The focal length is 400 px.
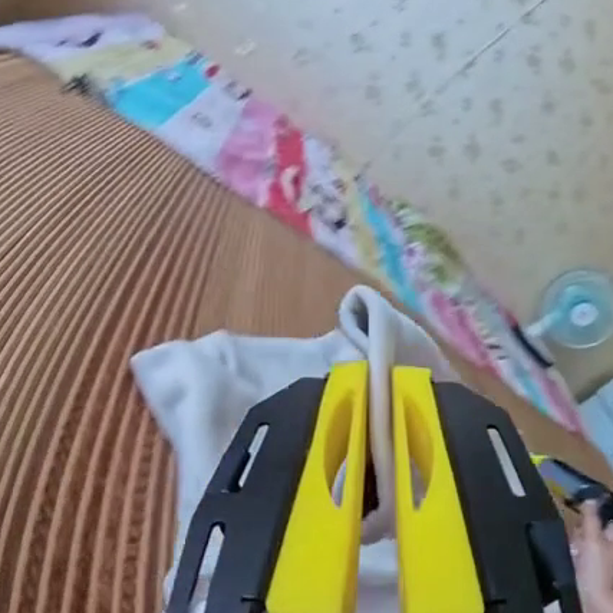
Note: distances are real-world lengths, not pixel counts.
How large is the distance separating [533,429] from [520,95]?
122.8cm

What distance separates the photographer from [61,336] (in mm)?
353

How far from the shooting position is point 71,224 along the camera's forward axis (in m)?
0.46

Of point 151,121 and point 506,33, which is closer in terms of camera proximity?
point 151,121

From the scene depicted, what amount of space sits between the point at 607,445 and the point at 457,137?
78.93 inches

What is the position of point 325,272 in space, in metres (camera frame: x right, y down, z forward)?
(0.036, -0.068, 0.800)

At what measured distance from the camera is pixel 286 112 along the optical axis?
1.39 metres

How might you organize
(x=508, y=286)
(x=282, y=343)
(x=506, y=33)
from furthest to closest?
(x=508, y=286) > (x=506, y=33) > (x=282, y=343)

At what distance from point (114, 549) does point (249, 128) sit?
1.08 m

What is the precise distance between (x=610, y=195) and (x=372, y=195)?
3.770ft

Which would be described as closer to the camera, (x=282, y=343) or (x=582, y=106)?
(x=282, y=343)

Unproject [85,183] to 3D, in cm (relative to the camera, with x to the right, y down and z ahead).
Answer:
(-31.1, -17.8, 52.5)

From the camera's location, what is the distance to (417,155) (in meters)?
1.47

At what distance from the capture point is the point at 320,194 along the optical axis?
3.592 ft

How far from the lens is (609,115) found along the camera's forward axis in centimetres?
130.3

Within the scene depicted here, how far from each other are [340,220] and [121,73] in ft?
2.18

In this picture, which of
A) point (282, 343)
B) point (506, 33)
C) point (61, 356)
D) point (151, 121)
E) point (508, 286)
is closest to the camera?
point (61, 356)

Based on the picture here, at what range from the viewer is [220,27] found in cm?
121.7

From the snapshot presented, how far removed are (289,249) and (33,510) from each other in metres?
0.61

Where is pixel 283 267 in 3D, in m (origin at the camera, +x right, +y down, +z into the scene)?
(-0.041, -0.067, 0.712)

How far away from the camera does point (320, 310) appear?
0.69 m

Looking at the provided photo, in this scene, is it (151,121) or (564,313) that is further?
(564,313)

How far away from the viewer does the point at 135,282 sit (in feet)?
1.53
